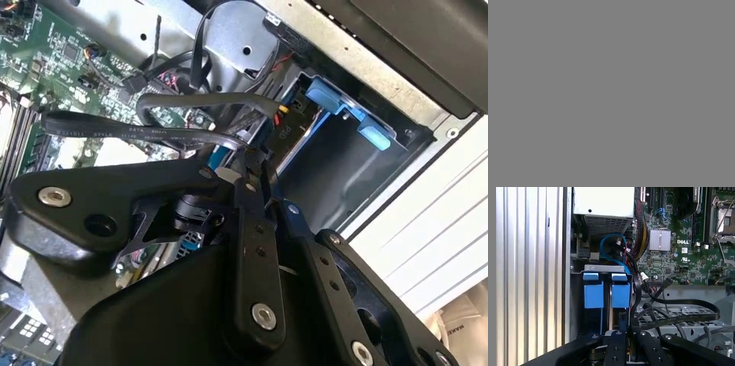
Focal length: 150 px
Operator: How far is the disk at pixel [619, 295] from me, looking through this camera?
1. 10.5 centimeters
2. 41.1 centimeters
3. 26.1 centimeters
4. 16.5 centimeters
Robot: 4. 16.5 centimeters
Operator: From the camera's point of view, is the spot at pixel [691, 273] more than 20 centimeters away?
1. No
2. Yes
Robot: 2. Yes
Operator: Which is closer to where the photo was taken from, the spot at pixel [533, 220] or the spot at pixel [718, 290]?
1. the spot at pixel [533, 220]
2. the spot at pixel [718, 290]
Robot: 1. the spot at pixel [533, 220]
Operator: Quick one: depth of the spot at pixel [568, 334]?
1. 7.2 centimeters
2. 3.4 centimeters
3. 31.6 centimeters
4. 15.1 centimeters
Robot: 4. 15.1 centimeters
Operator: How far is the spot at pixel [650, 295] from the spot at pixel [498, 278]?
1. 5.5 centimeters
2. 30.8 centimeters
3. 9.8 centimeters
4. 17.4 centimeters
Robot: 2. 30.8 centimeters
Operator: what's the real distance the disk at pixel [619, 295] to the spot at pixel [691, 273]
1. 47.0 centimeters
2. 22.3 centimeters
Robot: 2. 22.3 centimeters
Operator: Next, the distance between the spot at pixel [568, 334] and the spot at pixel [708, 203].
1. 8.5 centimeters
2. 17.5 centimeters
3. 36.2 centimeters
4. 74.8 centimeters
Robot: 3. 36.2 centimeters
